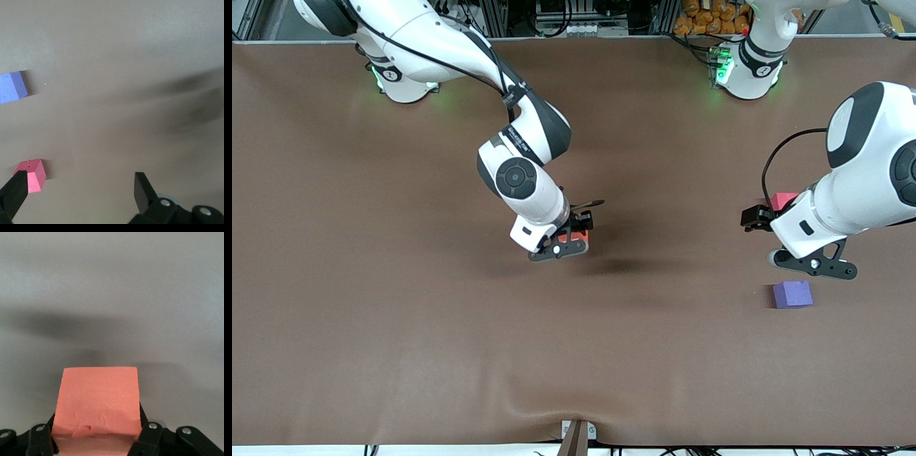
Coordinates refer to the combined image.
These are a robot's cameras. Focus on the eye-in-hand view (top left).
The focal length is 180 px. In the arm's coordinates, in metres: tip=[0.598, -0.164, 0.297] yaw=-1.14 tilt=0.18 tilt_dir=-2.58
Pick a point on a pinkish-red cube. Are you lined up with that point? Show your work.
Pinkish-red cube: pixel (33, 173)
Where the gripper would land: (85, 107)
Gap right in the picture: about -0.133 m
Gap up in the picture: about -0.153 m
Picture right, in the arm's axes = (cos(yaw), sin(yaw)) = (cos(-1.14), sin(-1.14)) = (0.418, -0.909)
Picture up, in the arm's axes = (-sin(yaw), cos(yaw)) = (0.909, 0.418)
Move = gap right * picture right + gap up * picture up = -0.133 * (0.418, -0.909) + (-0.153) * (0.909, 0.418) = (-0.195, 0.057) m
Goal = tip + move = (0.598, -0.164) + (-0.195, 0.057) = (0.403, -0.107) m
Length of the move = sqrt((-0.195)^2 + 0.057^2) = 0.203 m
Lined up (within 0.02 m)? 0.203 >= 0.02, so no
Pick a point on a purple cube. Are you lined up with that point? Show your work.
Purple cube: pixel (4, 88)
Where the gripper would land: (85, 107)
Gap right in the picture: about -0.168 m
Gap up in the picture: about 0.058 m
Picture right, in the arm's axes = (cos(yaw), sin(yaw)) = (cos(-1.14), sin(-1.14)) = (0.418, -0.909)
Picture up, in the arm's axes = (-sin(yaw), cos(yaw)) = (0.909, 0.418)
Move = gap right * picture right + gap up * picture up = -0.168 * (0.418, -0.909) + 0.058 * (0.909, 0.418) = (-0.018, 0.177) m
Goal = tip + move = (0.598, -0.164) + (-0.018, 0.177) = (0.580, 0.013) m
Length of the move = sqrt((-0.018)^2 + 0.177^2) = 0.178 m
Lined up (within 0.02 m)? 0.178 >= 0.02, so no
